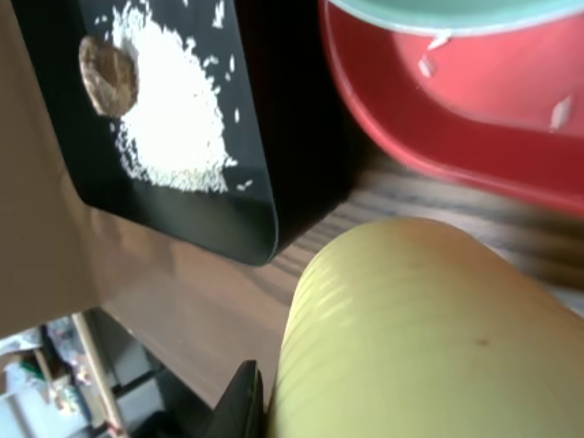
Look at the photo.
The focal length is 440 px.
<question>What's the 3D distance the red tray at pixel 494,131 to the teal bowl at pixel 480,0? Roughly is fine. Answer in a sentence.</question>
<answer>The estimated distance from the teal bowl at pixel 480,0 to the red tray at pixel 494,131 is 5 cm.</answer>
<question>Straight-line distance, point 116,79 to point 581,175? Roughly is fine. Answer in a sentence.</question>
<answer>The distance separating point 116,79 and point 581,175 is roughly 24 cm.</answer>
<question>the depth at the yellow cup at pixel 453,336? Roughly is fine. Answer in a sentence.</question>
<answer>Relative to the camera, the yellow cup at pixel 453,336 sits at a depth of 7 cm.</answer>
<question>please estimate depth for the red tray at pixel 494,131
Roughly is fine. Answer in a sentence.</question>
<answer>The estimated depth of the red tray at pixel 494,131 from the camera is 12 cm.</answer>
